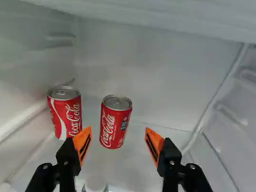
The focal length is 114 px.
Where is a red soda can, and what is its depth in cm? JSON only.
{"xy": [115, 122], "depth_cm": 20.8}
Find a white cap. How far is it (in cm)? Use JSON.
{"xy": [95, 185], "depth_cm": 21.6}
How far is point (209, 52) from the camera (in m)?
0.24
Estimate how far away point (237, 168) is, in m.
0.21
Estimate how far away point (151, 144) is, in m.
0.16
